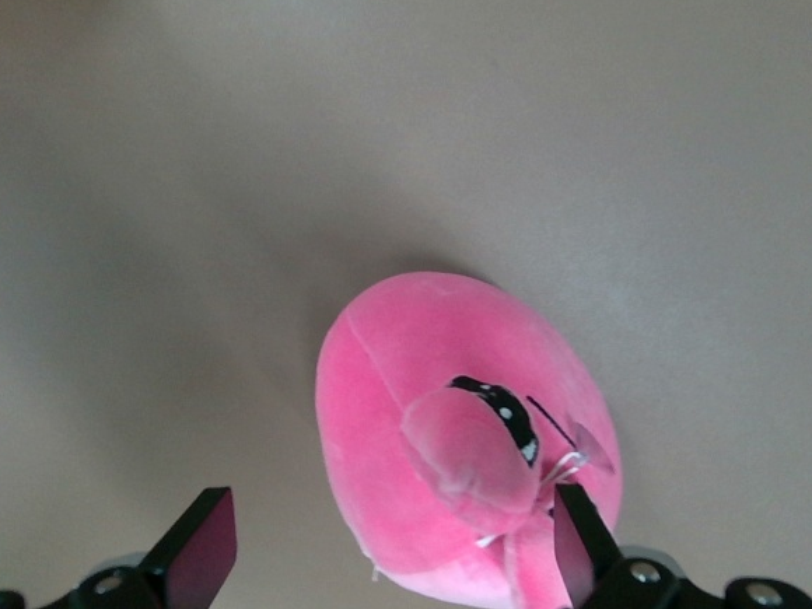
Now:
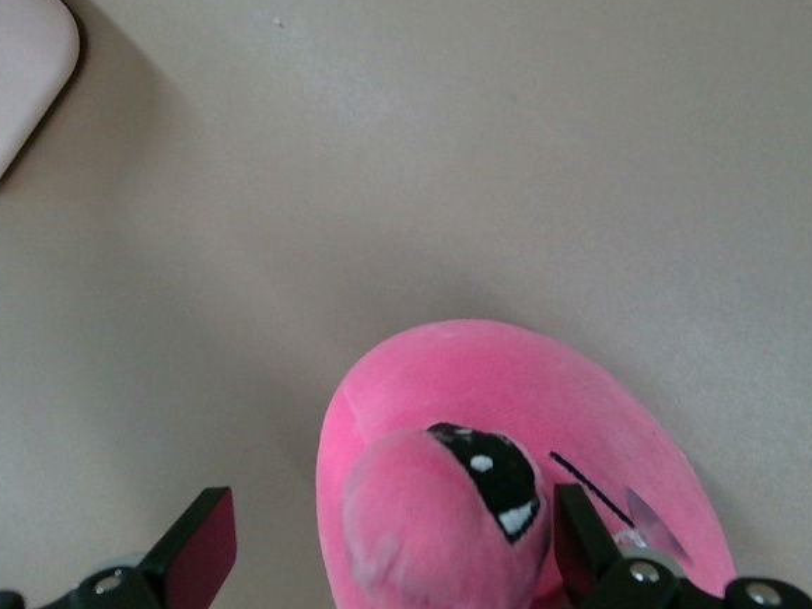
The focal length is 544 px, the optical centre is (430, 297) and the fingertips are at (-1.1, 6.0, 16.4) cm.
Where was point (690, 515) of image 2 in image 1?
[605, 437]
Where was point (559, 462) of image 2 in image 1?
[532, 403]
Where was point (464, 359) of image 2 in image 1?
[462, 318]
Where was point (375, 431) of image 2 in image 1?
[394, 372]
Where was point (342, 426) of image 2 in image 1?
[355, 362]
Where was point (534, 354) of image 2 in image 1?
[511, 317]
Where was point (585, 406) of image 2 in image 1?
[547, 360]
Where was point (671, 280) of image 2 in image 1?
[602, 250]
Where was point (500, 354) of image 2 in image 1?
[489, 316]
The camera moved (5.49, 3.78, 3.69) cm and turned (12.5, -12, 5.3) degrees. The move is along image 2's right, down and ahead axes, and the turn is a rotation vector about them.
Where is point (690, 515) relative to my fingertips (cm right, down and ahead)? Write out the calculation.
Match in image 1: (605, 437)
Lens distortion: small
With the camera's turn undone = (605, 437) rotated by (-12.5, 12, -5.3) degrees = (787, 570)
Disparity in x = 787 - 690 = 97 px
Pixels from centre = 787 - 430 = 357 px
Depth = (focal length · move right - pixels from centre · move ahead) / disparity = (544 · 5.49 - 357 · 3.69) / 97 = (2986.56 - 1317.33) / 97 = 1669.23 / 97 = 17.2 cm
Right of the camera = (x - centre x) · depth / focal length = (690 - 430) · 17.2 / 544 = 8.2 cm
Down from the camera = (y - centre y) · depth / focal length = (515 - 297) · 17.2 / 544 = 6.9 cm
From the fingertips = (right, down, depth) - fingertips = (8.2, 6.9, 17.2) - (-1.1, 6.0, 16.4) = (9.3, 0.9, 0.8) cm
Between the fingers? no
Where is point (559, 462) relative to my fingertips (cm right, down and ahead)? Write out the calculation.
Match in image 1: (532, 403)
Lens distortion: small
With the camera's turn undone = (532, 403) rotated by (-12.5, 12, -5.3) degrees = (686, 529)
Disparity in x = 686 - 559 = 127 px
Pixels from centre = 686 - 430 = 256 px
Depth = (focal length · move right - pixels from centre · move ahead) / disparity = (544 · 5.49 - 256 · 3.69) / 127 = (2986.56 - 944.64) / 127 = 2041.92 / 127 = 16.1 cm
Right of the camera = (x - centre x) · depth / focal length = (559 - 430) · 16.1 / 544 = 3.8 cm
Down from the camera = (y - centre y) · depth / focal length = (462 - 297) · 16.1 / 544 = 4.9 cm
From the fingertips = (right, down, depth) - fingertips = (3.8, 4.9, 16.1) - (-1.1, 6.0, 16.4) = (4.9, -1.1, -0.3) cm
Between the fingers? maybe
